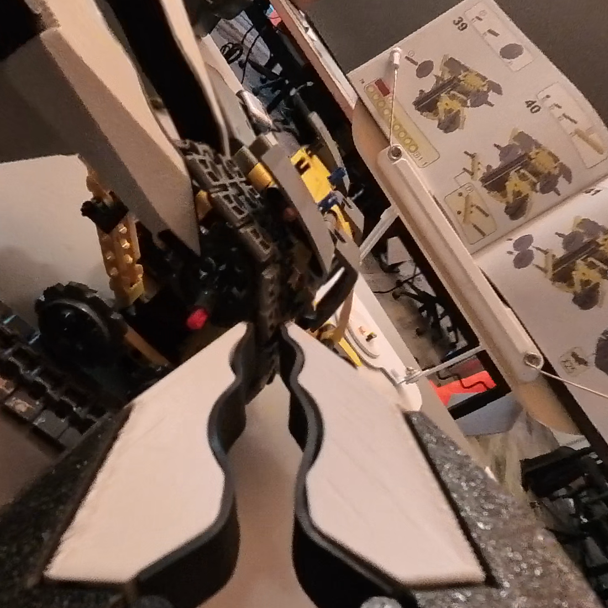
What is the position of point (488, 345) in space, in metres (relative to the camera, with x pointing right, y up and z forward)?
(0.143, -0.037, 0.359)

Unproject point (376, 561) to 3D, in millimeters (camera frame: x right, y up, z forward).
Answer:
(11, -39, 62)

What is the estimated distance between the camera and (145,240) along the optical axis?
171 millimetres

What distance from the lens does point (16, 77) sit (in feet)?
0.323

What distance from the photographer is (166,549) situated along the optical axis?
0.061 meters

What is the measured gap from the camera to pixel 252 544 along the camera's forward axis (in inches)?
8.26

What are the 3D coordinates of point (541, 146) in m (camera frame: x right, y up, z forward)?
(0.176, 0.113, 0.372)

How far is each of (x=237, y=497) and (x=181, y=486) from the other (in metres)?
0.171

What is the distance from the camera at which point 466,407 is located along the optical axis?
1957 mm

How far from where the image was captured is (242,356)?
116 mm

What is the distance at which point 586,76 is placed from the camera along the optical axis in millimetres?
382

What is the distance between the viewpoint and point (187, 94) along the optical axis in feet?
0.502

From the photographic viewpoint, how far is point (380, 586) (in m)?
0.060
